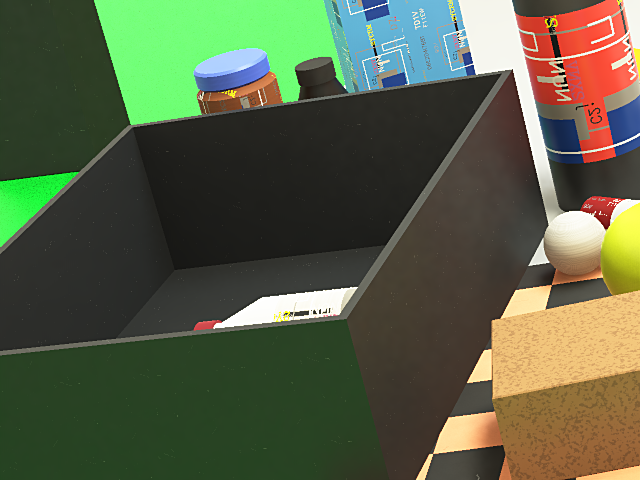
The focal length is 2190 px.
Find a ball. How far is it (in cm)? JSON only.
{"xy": [574, 242], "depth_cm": 143.7}
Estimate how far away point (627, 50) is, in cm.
153.2
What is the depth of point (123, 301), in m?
1.577
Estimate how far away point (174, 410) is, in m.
1.230
